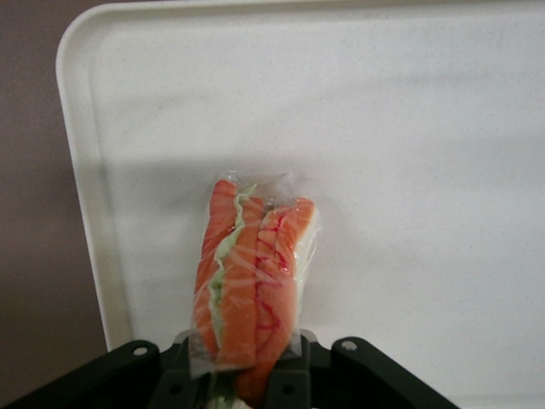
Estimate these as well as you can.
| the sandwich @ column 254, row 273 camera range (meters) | 0.118 |
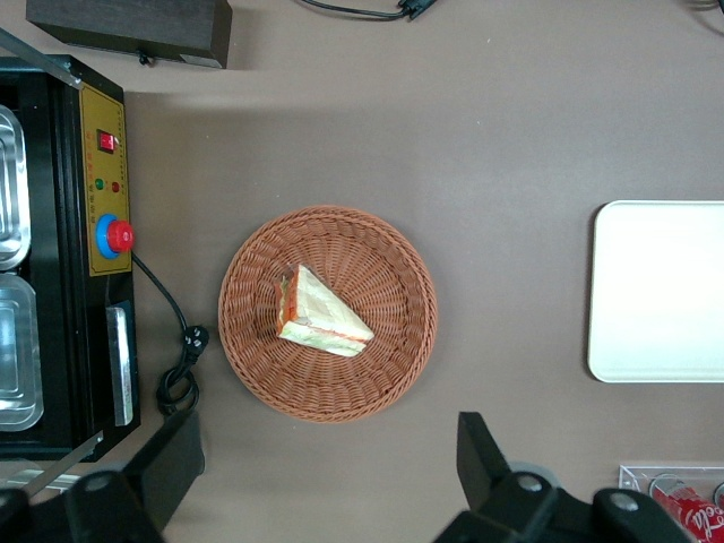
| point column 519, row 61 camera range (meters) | 0.607 |
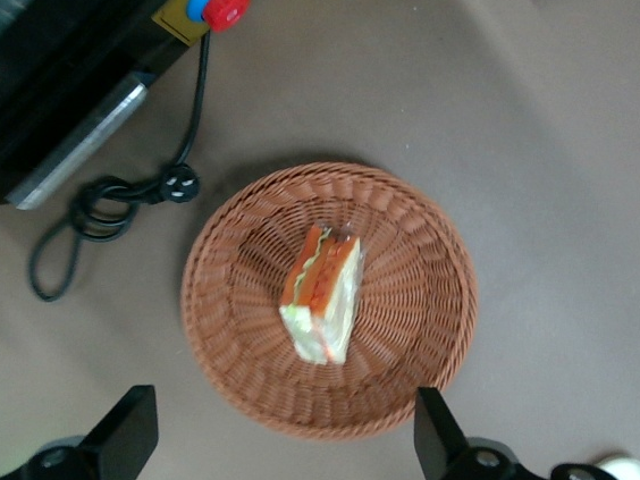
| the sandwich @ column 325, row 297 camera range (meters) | 0.360 |
